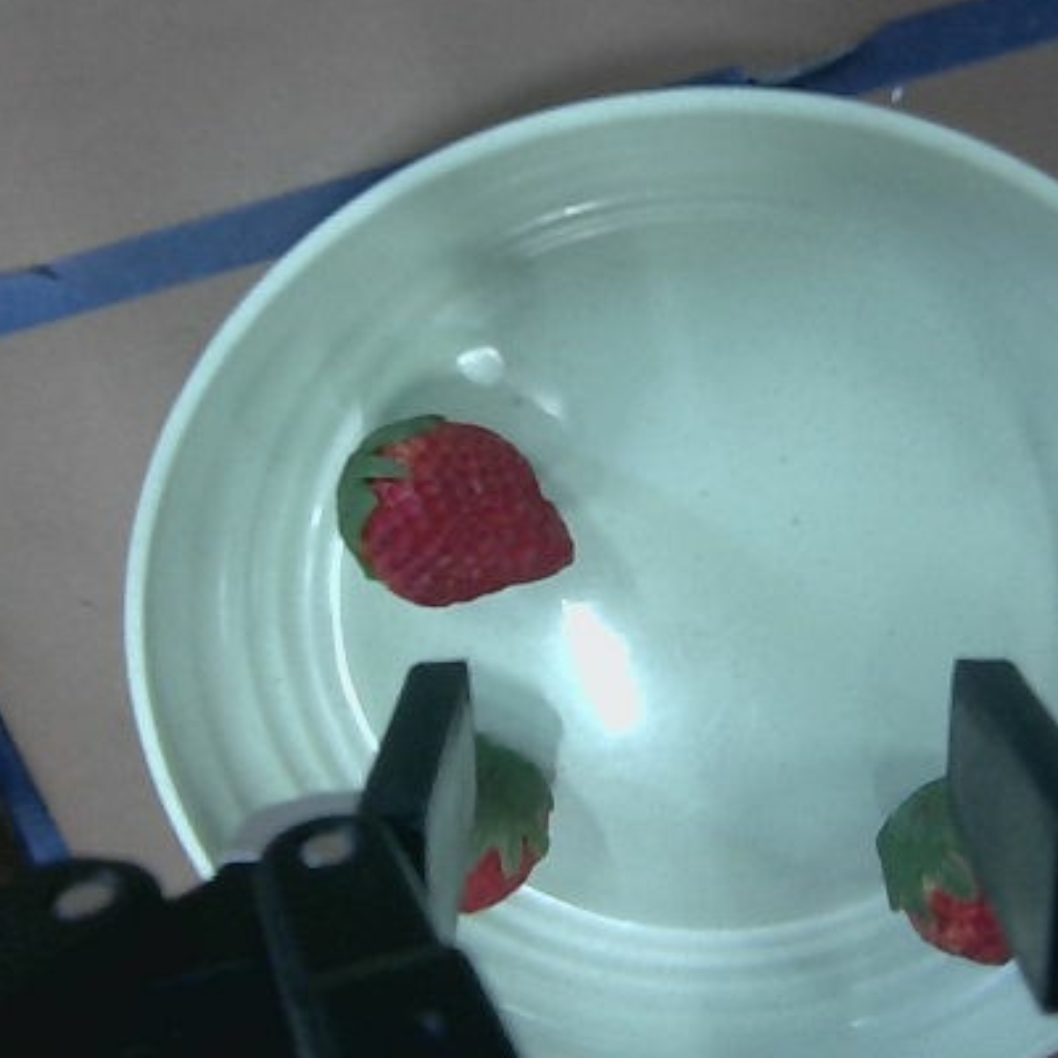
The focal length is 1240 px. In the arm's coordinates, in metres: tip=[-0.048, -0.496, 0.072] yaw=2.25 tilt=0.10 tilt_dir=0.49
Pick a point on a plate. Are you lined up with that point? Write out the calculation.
Plate: at (864, 412)
Where the gripper would land: (703, 533)
Gap right in the image: about 0.027 m
Gap up in the image: about 0.022 m
Image right, in the arm's axes = (cos(yaw), sin(yaw)) = (cos(2.25), sin(2.25)) = (-0.628, 0.778)
Image up, in the arm's axes = (-sin(yaw), cos(yaw)) = (-0.778, -0.628)
Move = gap right * image right + gap up * image up = 0.027 * (-0.628, 0.778) + 0.022 * (-0.778, -0.628) = (-0.034, 0.007) m
New position = tip + move = (-0.048, -0.496) + (-0.034, 0.007) = (-0.082, -0.489) m
Distance to move = sqrt((-0.034)^2 + 0.007^2) = 0.035 m
Lined up (within 0.02 m)? 0.035 >= 0.02, so no
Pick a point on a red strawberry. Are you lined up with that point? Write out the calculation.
Red strawberry: at (449, 518)
Where the gripper would land: (703, 533)
Gap right in the image: about -0.040 m
Gap up in the image: about 0.014 m
Image right, in the arm's axes = (cos(yaw), sin(yaw)) = (cos(2.25), sin(2.25)) = (-0.628, 0.778)
Image up, in the arm's axes = (-sin(yaw), cos(yaw)) = (-0.778, -0.628)
Move = gap right * image right + gap up * image up = -0.040 * (-0.628, 0.778) + 0.014 * (-0.778, -0.628) = (0.014, -0.040) m
New position = tip + move = (-0.048, -0.496) + (0.014, -0.040) = (-0.034, -0.536) m
Distance to move = sqrt(0.014^2 + (-0.040)^2) = 0.042 m
Lined up (within 0.02 m)? 0.042 >= 0.02, so no
